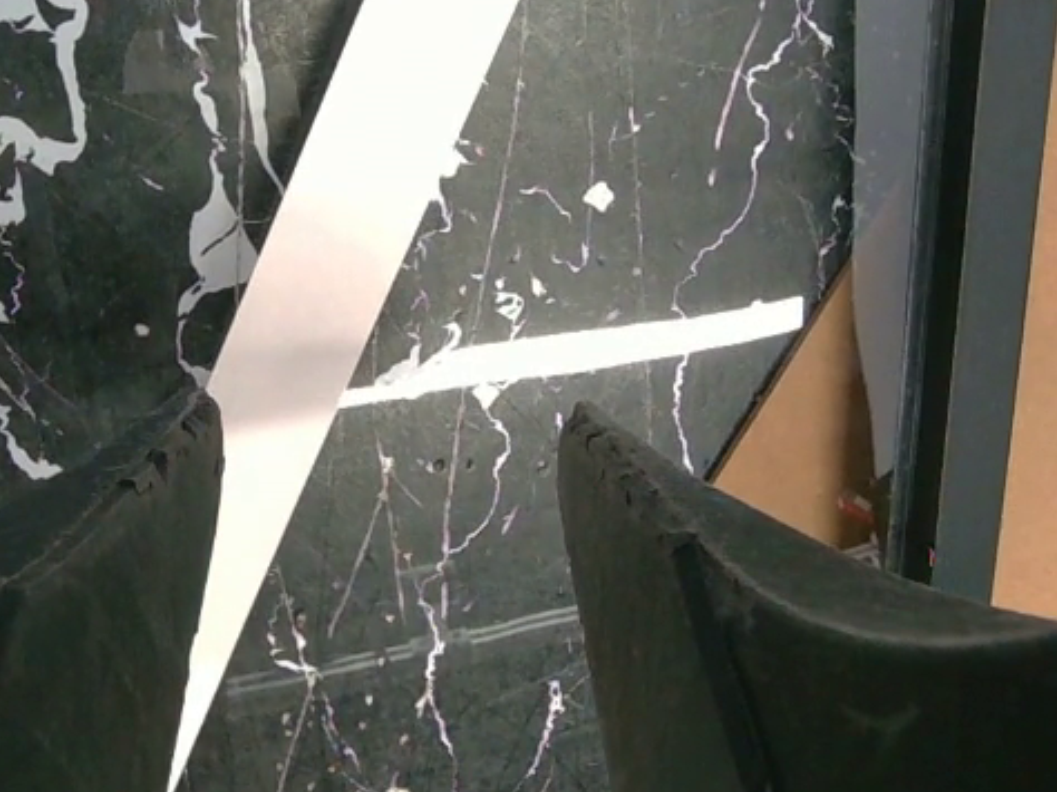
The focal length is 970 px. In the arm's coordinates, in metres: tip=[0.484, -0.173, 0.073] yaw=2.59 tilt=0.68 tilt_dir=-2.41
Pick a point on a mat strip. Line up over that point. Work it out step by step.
Mat strip: at (366, 199)
Spot straight below the gripper: (337, 335)
Offset right in the image ≈ 0.006 m
Offset up in the image ≈ 0.027 m
Image right, in the arm's axes = (cos(yaw), sin(yaw)) = (cos(2.59), sin(2.59)) = (-0.852, 0.524)
Image up, in the arm's axes = (-sin(yaw), cos(yaw)) = (-0.524, -0.852)
Move = offset right × image right + offset up × image up = 0.006 × (-0.852, 0.524) + 0.027 × (-0.524, -0.852) = (-0.019, -0.020) m
Target = tip + move = (0.484, -0.173) + (-0.019, -0.020) = (0.465, -0.193) m
Length of the move = √((-0.019)² + (-0.020)²) = 0.028 m
Lined up to begin with (within 0.02 m)? 0.028 ≥ 0.02, so no
